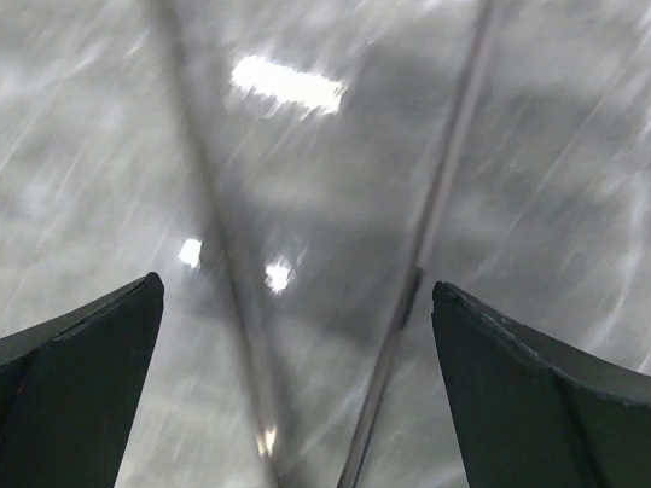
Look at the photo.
Query: Depth to pixel (400,359), please. (Unit: inches) Use a full sentence.
Result: The photo places pixel (400,359) at a depth of 6.8 inches.
Query: Please determine how far apart pixel (319,407) and pixel (470,195) are. (Unit: inches) Use a full sentence.
Result: The 3D distance between pixel (319,407) and pixel (470,195) comes to 3.8 inches.
Query: For this image, determine the depth of pixel (213,260). (Unit: inches) Use a full sentence.
Result: Pixel (213,260) appears at a camera distance of 6.7 inches.
Query: Work out which of pixel (150,384) and pixel (586,161) is closer to the camera. Use a full sentence.
Result: Between pixel (150,384) and pixel (586,161), the lens is nearest to pixel (586,161).
Query: Compute the norm of the vector from pixel (150,384) to pixel (586,161). (Unit: inches) Use a full sentence.
Result: In the real scene, pixel (150,384) and pixel (586,161) are separated by 6.9 inches, point to point.
Query: Check if pixel (319,407) is closer to camera than pixel (440,115). (yes/no)
Result: no
Query: How far back from the lens is pixel (470,195)? (Unit: inches) Use a full sentence.
Result: The camera depth at pixel (470,195) is 6.1 inches.
